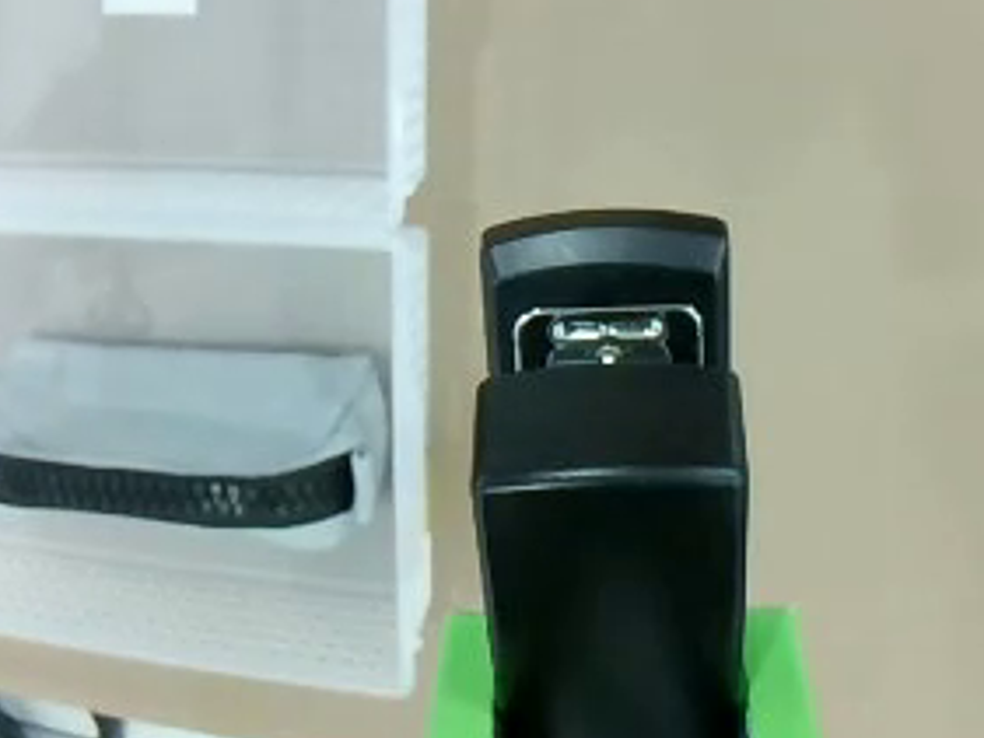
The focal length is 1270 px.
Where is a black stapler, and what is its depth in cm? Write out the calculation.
Pixel: (607, 522)
Endpoints: (491, 642), (743, 636)
Apparent span = sqrt((743 - 491)^2 + (642 - 636)^2) = 252 px
True span: about 2.4 cm
Distance = focal length * true span / apparent span = 1270 * 2.4 / 252 = 12.1 cm
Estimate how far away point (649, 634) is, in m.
0.120
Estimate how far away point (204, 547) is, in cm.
63.2
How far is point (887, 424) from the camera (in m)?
0.571
